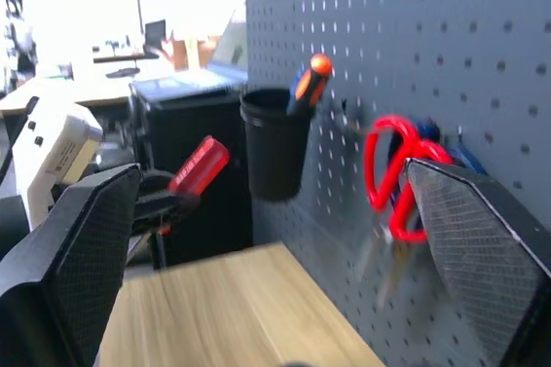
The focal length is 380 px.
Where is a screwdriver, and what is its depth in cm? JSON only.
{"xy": [312, 84], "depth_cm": 36.4}
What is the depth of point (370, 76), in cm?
35.7
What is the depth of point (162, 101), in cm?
77.5
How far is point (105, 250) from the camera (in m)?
0.08
